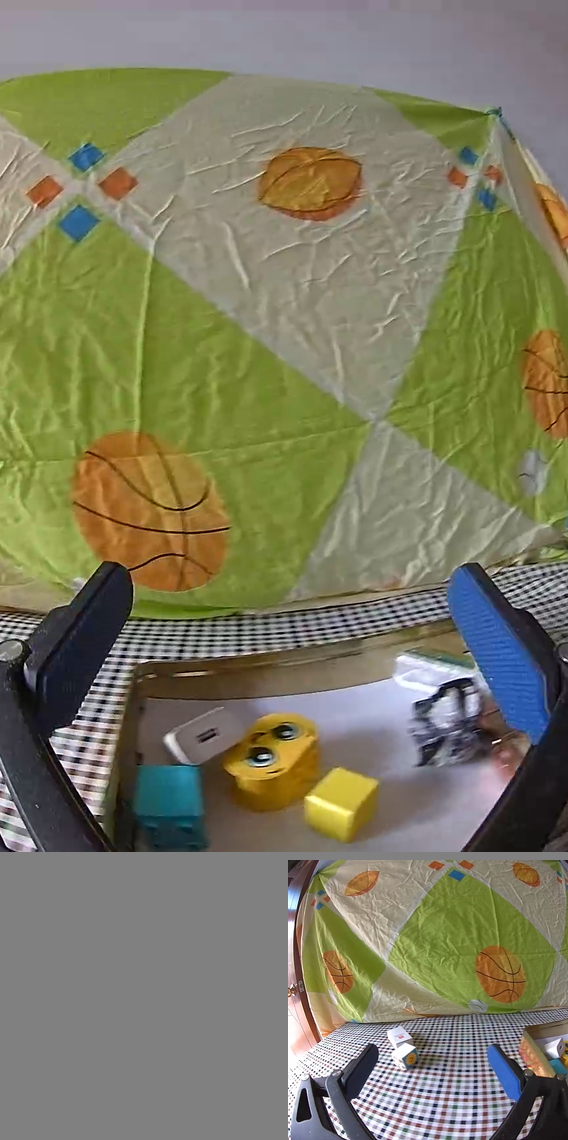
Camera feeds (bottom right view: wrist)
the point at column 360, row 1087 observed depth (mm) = 67
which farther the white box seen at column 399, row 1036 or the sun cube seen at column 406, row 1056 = white box
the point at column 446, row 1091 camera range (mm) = 161
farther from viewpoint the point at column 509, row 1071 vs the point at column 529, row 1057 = point at column 529, row 1057
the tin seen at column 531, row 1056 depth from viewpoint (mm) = 154
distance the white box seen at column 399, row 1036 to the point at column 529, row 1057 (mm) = 272
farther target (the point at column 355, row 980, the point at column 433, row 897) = point at column 355, row 980
